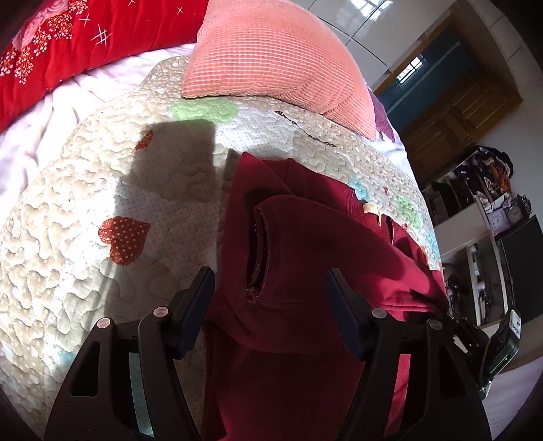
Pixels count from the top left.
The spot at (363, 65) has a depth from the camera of 131.4 centimetres.
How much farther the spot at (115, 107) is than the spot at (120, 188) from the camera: 2.7 centimetres.
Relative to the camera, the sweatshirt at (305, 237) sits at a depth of 15.8 centimetres.
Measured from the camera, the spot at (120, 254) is 13.2 centimetres away.
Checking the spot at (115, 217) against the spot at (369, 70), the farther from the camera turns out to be the spot at (369, 70).
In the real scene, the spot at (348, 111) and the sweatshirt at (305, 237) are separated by 31.8 centimetres, point to point.
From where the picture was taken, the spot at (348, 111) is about 34.3 centimetres away.
